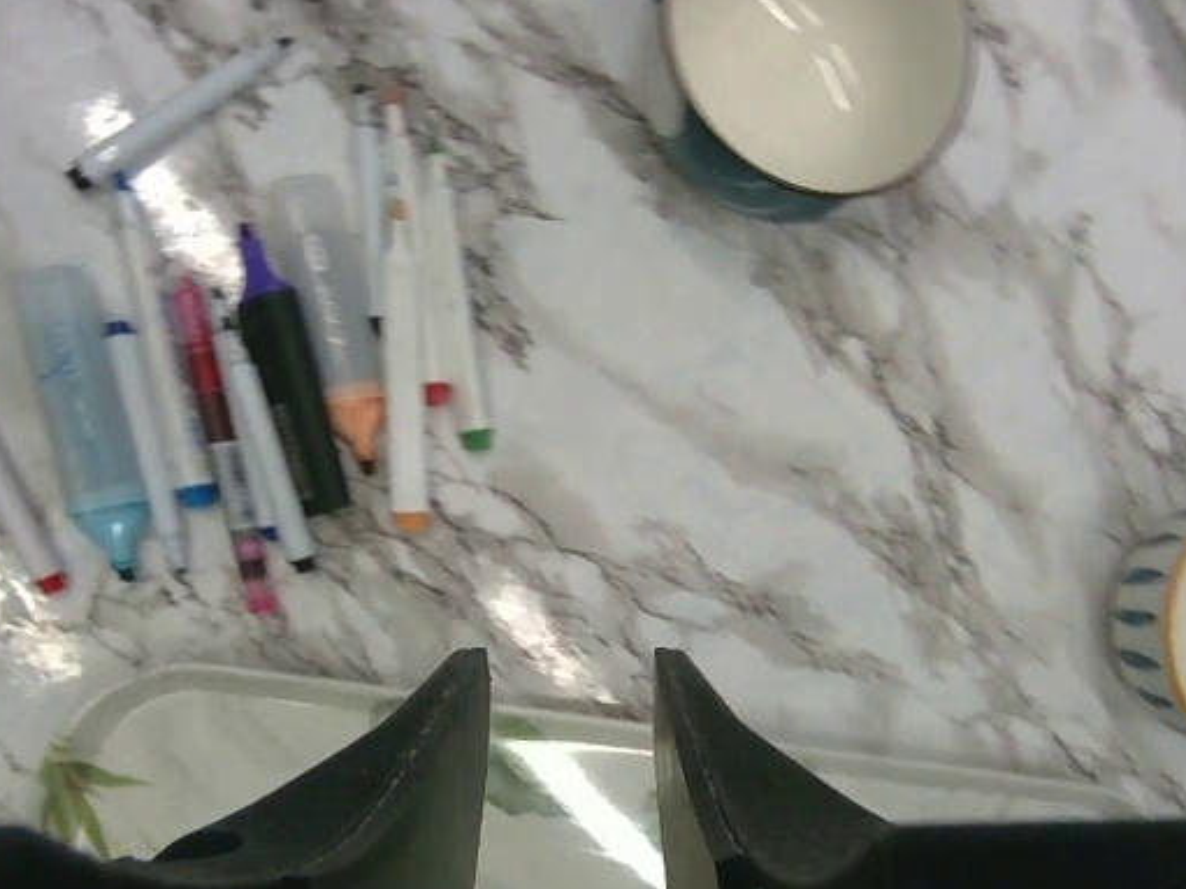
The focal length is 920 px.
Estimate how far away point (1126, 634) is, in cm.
37.9
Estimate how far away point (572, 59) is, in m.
0.344
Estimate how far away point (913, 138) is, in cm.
31.5
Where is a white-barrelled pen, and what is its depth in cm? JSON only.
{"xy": [124, 152], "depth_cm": 29.8}
